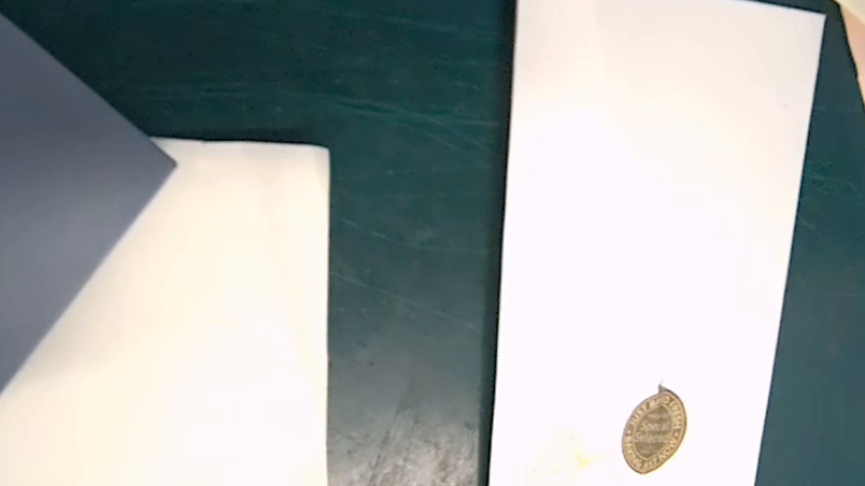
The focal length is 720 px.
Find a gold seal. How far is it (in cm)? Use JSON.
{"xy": [654, 430], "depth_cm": 21.5}
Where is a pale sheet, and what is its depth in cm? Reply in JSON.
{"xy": [662, 76], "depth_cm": 18.4}
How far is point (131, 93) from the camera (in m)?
0.126
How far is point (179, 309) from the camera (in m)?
0.139
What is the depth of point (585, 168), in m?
0.179
